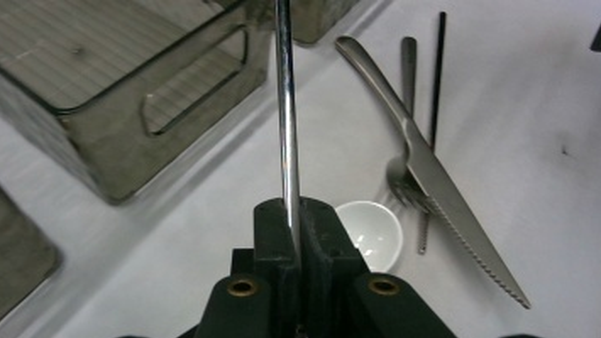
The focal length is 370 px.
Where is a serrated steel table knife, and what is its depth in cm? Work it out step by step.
Pixel: (424, 188)
Opposite edges: (398, 195), (442, 167)
Apparent size = √((442 − 398)² + (195 − 167)²) = 52 px
Physical size ≈ 3.1 cm
Depth = focal length × physical size / apparent size = 370 × 3.1 / 52 = 22.1 cm
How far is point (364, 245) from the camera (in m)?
0.195
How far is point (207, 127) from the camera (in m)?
0.240
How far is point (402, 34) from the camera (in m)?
0.312
